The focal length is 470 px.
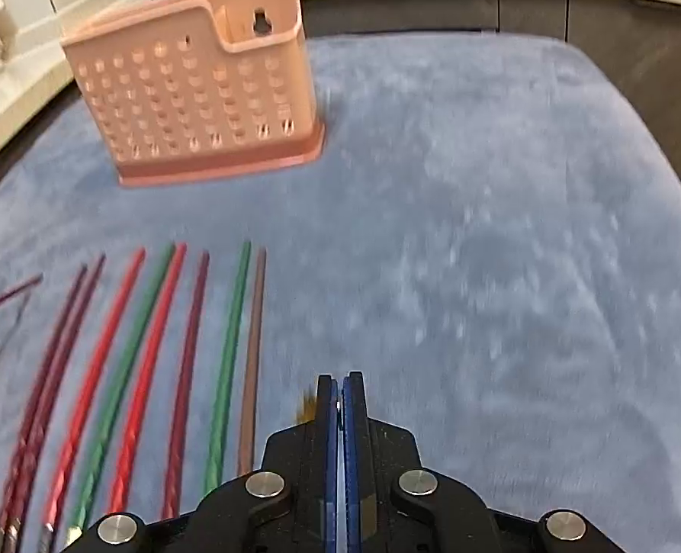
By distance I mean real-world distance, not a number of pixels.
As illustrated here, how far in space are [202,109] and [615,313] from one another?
0.312 metres

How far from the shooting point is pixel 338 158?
1.196ft

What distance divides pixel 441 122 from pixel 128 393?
1.039 feet

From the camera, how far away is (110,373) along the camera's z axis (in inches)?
10.10

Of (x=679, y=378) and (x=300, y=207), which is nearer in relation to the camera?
(x=679, y=378)

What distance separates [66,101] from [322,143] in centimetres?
51.9

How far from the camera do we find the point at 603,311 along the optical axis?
9.30 inches

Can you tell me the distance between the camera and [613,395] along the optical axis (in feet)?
0.666

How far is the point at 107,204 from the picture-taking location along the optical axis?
37.5 centimetres

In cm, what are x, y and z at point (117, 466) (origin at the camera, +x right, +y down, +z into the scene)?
(-11.6, 9.9, 21.2)

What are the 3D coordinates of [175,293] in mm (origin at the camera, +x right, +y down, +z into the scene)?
(-106, 11, 292)

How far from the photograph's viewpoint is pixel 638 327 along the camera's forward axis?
0.225 metres

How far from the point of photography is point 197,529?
66mm

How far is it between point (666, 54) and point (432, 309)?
2.554 ft

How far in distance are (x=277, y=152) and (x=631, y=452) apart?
0.316 m

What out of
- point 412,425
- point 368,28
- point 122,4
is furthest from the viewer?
point 122,4

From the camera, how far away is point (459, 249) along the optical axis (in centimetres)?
28.2

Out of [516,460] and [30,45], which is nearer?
[516,460]

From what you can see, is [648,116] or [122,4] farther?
[122,4]

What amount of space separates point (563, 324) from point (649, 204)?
135 millimetres

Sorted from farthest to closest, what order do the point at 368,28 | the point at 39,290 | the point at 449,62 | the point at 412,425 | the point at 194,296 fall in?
the point at 368,28 > the point at 449,62 > the point at 39,290 > the point at 194,296 > the point at 412,425

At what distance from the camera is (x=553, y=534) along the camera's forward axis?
6.3 centimetres

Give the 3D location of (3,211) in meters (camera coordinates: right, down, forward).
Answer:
(-0.362, -0.069, 0.411)
